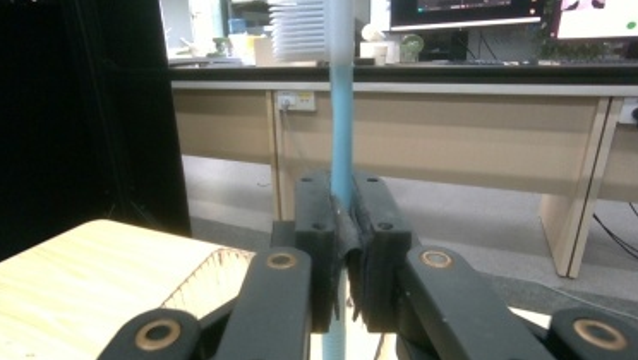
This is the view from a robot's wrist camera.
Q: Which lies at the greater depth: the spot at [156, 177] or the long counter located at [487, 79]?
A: spot at [156, 177]
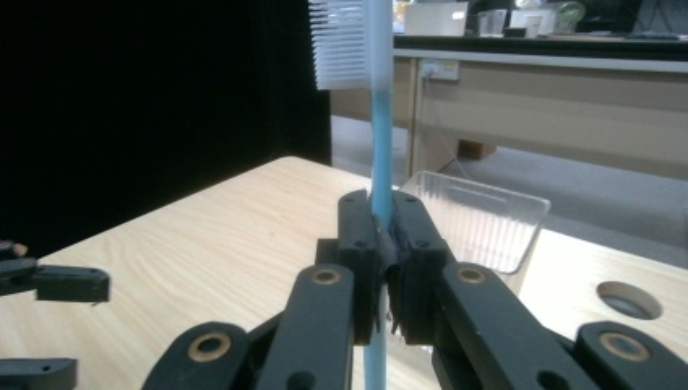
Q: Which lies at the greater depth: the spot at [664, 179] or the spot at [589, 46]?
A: spot at [664, 179]
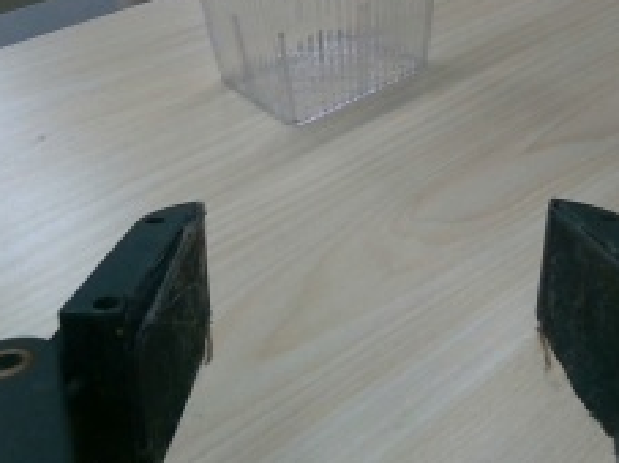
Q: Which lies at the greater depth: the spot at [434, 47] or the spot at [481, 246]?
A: spot at [434, 47]
